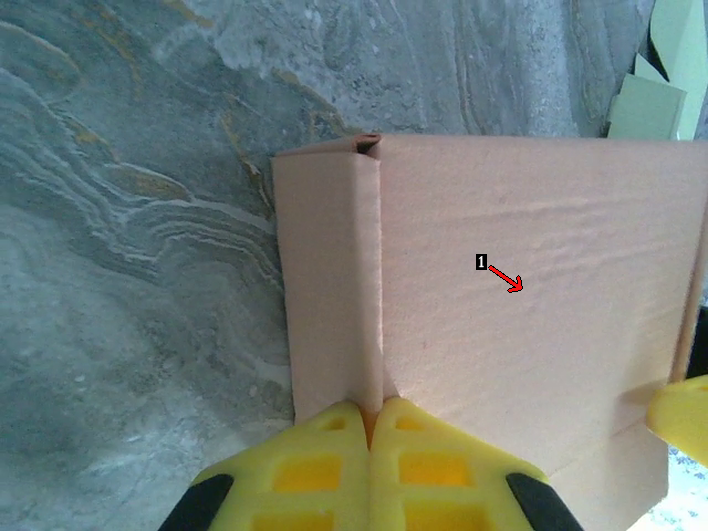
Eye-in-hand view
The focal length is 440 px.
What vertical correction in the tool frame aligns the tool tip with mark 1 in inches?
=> up 0.7 in
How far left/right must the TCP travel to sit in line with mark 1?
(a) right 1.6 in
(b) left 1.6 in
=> a
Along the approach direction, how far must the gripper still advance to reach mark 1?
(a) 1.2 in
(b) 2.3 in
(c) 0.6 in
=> a
